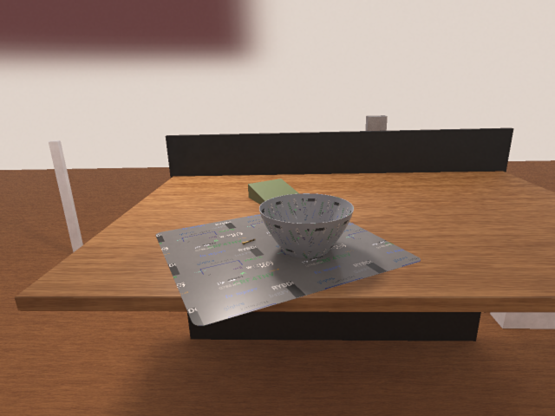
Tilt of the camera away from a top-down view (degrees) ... 71 degrees
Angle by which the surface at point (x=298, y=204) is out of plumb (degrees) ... 22 degrees
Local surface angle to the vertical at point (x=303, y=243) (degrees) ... 28 degrees
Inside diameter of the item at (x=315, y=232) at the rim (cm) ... 19 cm
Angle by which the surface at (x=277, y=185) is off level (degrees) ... 12 degrees
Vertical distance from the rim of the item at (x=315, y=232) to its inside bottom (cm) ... 9 cm
